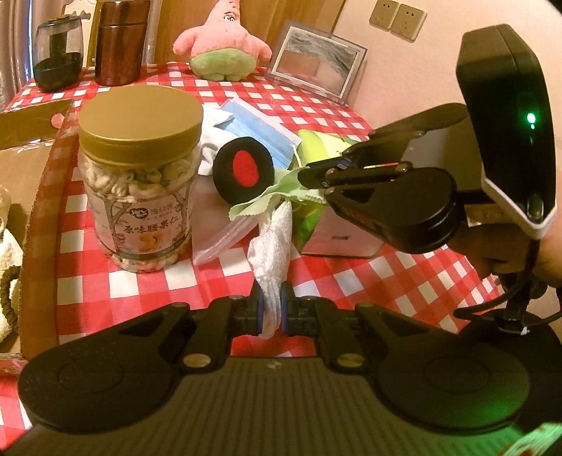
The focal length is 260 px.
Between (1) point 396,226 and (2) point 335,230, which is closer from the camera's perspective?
(1) point 396,226

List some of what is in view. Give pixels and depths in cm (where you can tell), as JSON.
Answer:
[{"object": "red checked tablecloth", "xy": [403, 274], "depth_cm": 29.2}, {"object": "cloth", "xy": [260, 202]}, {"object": "white paper towel", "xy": [274, 242], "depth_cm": 15.4}, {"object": "gold lid", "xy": [140, 126], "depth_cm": 13.6}, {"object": "pink star plush", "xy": [225, 42], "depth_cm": 44.9}, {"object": "blue face mask", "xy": [256, 128], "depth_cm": 33.7}]

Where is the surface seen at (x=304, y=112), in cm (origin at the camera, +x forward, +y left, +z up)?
(51.8, -6.3, 23.1)

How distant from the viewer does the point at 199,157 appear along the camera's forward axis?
187mm

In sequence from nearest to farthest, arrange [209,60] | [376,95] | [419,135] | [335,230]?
[419,135]
[335,230]
[209,60]
[376,95]

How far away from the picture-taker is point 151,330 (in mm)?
73

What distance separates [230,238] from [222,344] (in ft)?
0.520

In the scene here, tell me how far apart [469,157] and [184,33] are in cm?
57.8

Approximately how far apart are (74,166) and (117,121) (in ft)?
0.683

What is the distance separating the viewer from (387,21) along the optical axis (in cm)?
45.7

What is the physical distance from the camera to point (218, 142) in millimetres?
289

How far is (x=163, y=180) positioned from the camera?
159 mm

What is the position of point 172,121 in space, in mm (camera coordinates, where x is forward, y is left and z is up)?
(148, 64, 63)

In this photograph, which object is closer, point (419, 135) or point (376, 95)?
point (419, 135)

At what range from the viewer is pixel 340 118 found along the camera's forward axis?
55.7 centimetres

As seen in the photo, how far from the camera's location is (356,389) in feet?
0.159

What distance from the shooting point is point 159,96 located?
0.543 ft

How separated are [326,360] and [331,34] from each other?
0.688 metres
